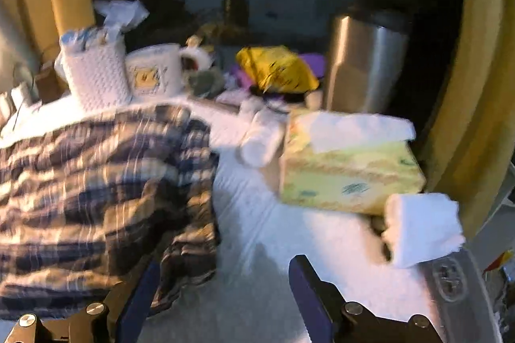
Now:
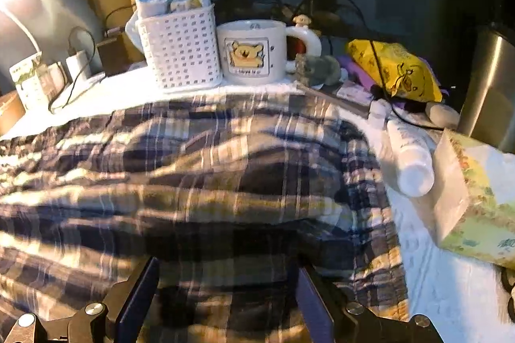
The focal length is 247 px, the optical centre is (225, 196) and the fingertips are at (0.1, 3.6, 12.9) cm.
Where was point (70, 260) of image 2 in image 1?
[16, 238]
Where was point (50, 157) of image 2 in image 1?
[5, 171]
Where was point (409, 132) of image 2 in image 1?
[263, 118]
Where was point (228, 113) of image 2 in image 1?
[113, 123]
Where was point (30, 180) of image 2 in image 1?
out of view
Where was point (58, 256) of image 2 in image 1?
[9, 238]
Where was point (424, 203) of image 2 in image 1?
[273, 171]
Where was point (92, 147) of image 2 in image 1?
[30, 157]
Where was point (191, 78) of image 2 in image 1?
[105, 101]
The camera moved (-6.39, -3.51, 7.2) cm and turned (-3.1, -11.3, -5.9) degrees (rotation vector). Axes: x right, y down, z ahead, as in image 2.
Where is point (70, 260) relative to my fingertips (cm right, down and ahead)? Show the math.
Match in image 1: (16, 238)
Lens distortion: too large to triangulate
Depth ≈ 13.6 cm
Right of the camera ≈ -10.2 cm
Down from the camera ≈ 4.2 cm
Offset = (right, down, depth) - fingertips = (-10.2, 4.2, 13.6) - (0.1, 3.6, 12.9) = (-10.3, 0.6, 0.7) cm
Between the fingers? no
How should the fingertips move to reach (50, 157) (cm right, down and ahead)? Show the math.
Match in image 1: (5, 171)
Lens distortion: too large to triangulate
Depth ≈ 21.0 cm
Right of the camera ≈ -18.5 cm
Down from the camera ≈ -4.1 cm
Offset = (right, down, depth) - fingertips = (-18.5, -4.1, 21.0) - (0.1, 3.6, 12.9) = (-18.6, -7.7, 8.1) cm
Between the fingers? no
